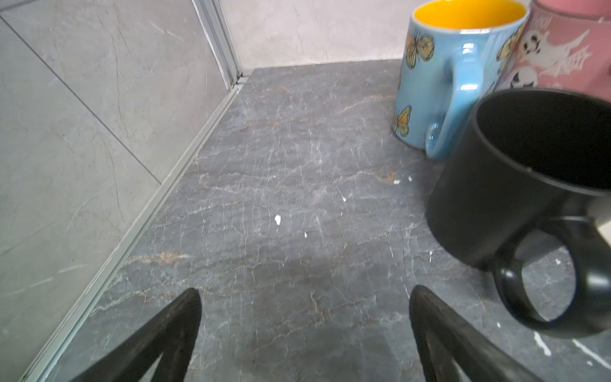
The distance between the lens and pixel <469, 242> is 6.1 inches.
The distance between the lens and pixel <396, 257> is 7.1 inches.
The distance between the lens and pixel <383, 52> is 16.2 inches.
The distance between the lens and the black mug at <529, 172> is 4.0 inches.
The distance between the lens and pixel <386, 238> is 7.6 inches.
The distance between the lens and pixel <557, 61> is 6.1 inches.
